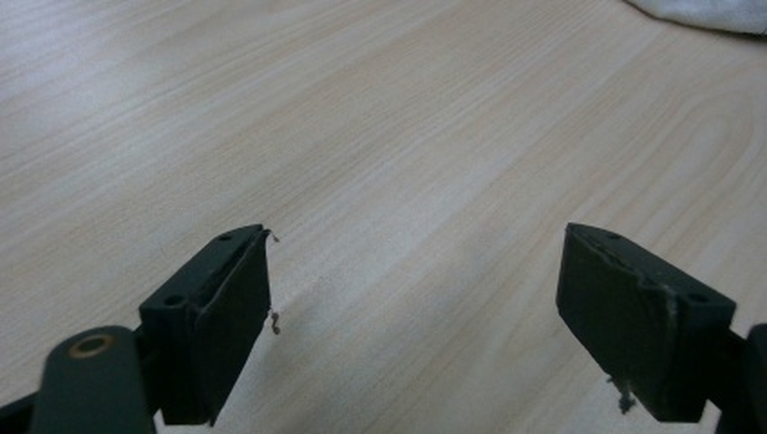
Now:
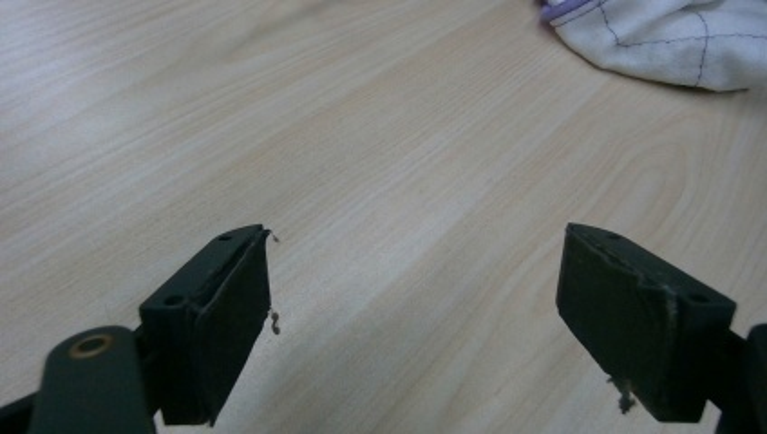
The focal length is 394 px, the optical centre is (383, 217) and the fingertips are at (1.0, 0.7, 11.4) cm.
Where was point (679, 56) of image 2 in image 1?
[746, 0]
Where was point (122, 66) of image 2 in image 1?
[151, 21]
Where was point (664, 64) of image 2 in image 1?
[729, 9]
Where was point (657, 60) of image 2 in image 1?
[721, 5]
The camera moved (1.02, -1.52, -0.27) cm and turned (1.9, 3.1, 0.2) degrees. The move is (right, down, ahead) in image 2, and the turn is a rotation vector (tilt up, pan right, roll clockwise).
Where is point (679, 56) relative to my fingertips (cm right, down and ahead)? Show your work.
Match in image 1: (746, 0)
Lens distortion: small
Without the rotation = (746, 0) rotated by (-1.9, -3.1, -0.2) degrees = (702, 25)
Shift in y = 25 - 56 = -31 px
Pixels from centre = 25 - 217 = -192 px
Depth = (focal length * move down - pixels from centre * move ahead) / shift = (394 * (-1.52) - (-192) * (-0.27)) / (-31) = (-598.88 - 51.84) / (-31) = -650.72 / (-31) = 21.0 cm
Right of the camera ≈ 15.9 cm
Down from the camera ≈ -8.7 cm
Offset = (right, down, depth) - fingertips = (15.9, -8.7, 21.0) - (1.0, 0.7, 11.4) = (14.9, -9.4, 9.6) cm
Would the fingertips close on that exact spot? no
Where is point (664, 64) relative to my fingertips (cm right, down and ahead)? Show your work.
Match in image 1: (729, 9)
Lens distortion: small
Without the rotation = (729, 9) rotated by (-1.9, -3.1, -0.2) degrees = (687, 33)
Shift in y = 33 - 64 = -31 px
Pixels from centre = 33 - 217 = -184 px
Depth = (focal length * move down - pixels from centre * move ahead) / shift = (394 * (-1.52) - (-184) * (-0.27)) / (-31) = (-598.88 - 49.68) / (-31) = -648.56 / (-31) = 20.9 cm
Right of the camera ≈ 15.1 cm
Down from the camera ≈ -8.2 cm
Offset = (right, down, depth) - fingertips = (15.1, -8.2, 20.9) - (1.0, 0.7, 11.4) = (14.1, -8.9, 9.5) cm
Would the fingertips close on that exact spot? no
